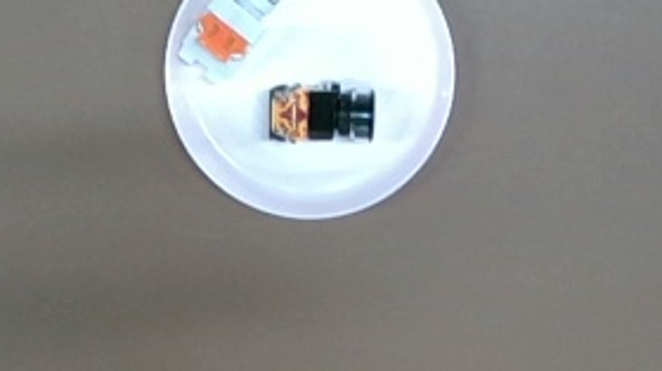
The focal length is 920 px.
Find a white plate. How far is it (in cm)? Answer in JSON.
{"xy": [360, 22], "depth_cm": 58.4}
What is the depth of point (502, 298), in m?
0.630
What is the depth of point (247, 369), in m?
0.643
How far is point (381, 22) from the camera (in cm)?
58.3
